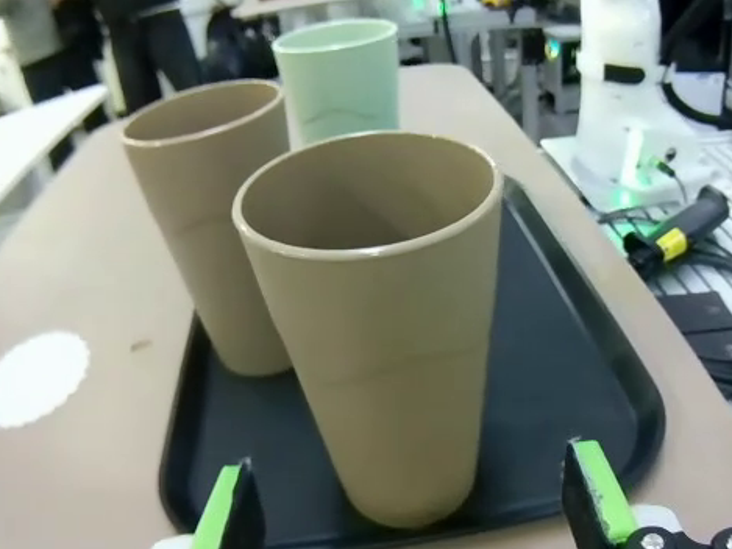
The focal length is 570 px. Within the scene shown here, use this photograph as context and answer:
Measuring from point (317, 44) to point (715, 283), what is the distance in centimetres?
49.7

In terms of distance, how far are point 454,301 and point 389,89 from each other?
0.823 feet

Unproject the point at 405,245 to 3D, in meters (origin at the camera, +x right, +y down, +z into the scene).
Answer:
(0.010, -0.007, 0.147)

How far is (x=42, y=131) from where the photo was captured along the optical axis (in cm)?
95.3

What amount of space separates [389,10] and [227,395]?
6.859 ft

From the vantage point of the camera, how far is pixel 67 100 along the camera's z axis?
1113mm

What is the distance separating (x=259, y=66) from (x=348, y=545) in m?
2.868

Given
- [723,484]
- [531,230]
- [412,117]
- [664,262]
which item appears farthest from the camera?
[412,117]

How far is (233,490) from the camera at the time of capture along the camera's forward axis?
0.114 m

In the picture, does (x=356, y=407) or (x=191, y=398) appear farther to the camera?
(x=191, y=398)

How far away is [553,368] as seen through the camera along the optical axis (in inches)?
12.32

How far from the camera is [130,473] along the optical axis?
0.290m

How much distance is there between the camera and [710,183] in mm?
736

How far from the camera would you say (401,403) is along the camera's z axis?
7.28 inches

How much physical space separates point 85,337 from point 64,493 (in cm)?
14.7

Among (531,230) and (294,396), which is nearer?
(294,396)

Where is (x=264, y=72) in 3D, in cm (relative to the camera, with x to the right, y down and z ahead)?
(-53.2, -105.2, 281.1)

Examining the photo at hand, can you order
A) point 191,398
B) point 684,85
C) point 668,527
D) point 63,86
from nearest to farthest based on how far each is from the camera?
point 668,527 < point 191,398 < point 684,85 < point 63,86

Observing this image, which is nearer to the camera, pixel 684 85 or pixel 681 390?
pixel 681 390

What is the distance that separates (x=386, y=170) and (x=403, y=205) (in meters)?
0.016

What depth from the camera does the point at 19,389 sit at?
0.356m

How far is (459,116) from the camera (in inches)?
25.66

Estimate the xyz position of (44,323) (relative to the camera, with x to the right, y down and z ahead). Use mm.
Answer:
(-265, 40, 417)
